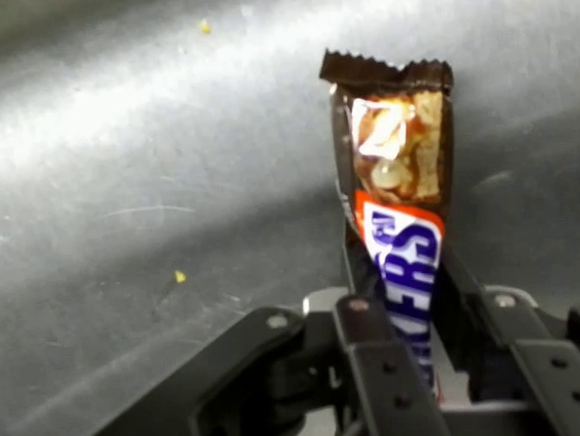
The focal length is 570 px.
* **depth to the brown packet at <395, 144>:** 14.1 centimetres
* **the spot at pixel <252, 123> distance to camera:** 17.9 centimetres
* **more distant: the spot at pixel <192, 79> or the spot at pixel <234, 337>:** The spot at pixel <192, 79>
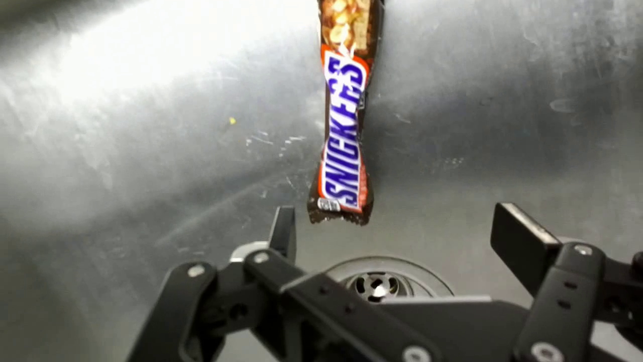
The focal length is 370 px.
* **depth to the brown packet at <344, 126>:** 17.7 centimetres
* **the spot at pixel <216, 125> distance to camera:** 21.3 centimetres
* **more distant: the spot at pixel <332, 146> or the spot at pixel <162, 254>:** The spot at pixel <162, 254>
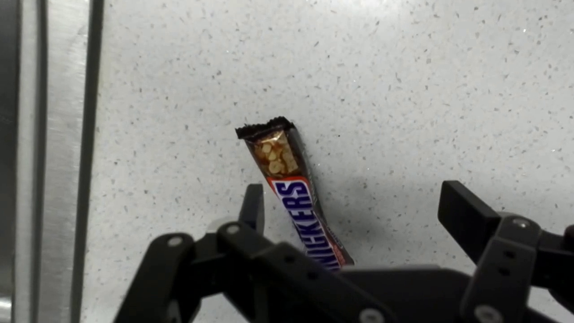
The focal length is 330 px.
* **depth to the brown packet at <293, 193>:** 20.1 centimetres
* **the spot at pixel <450, 301> distance to camera:** 8.2 centimetres
* **more distant: the spot at pixel <222, 32> or the spot at pixel <13, 279>:** The spot at pixel <13, 279>
